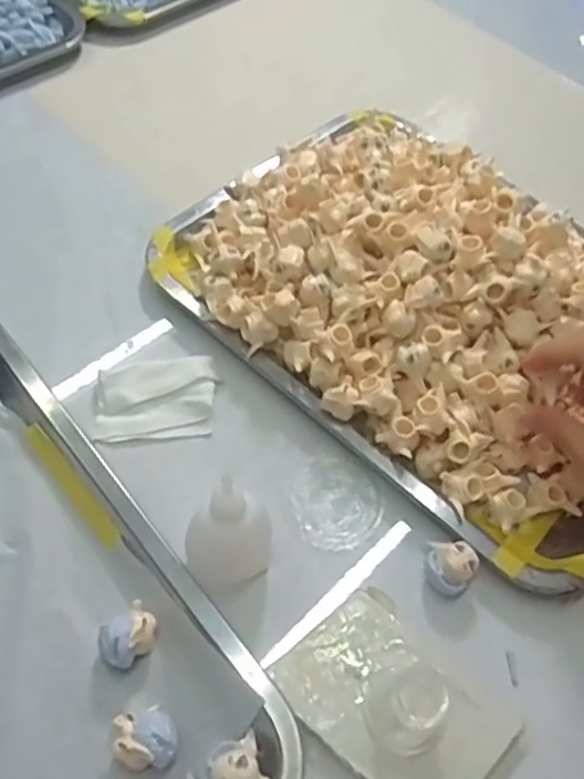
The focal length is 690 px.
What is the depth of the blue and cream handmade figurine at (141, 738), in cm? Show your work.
Endpoints: (155, 705), (155, 768)
Real span ≈ 2.8 cm
Span in the image = 768 − 705 = 63 px
Distance = focal length × real span ÷ span in the image = 690 × 2.8 ÷ 63 = 30.7 cm
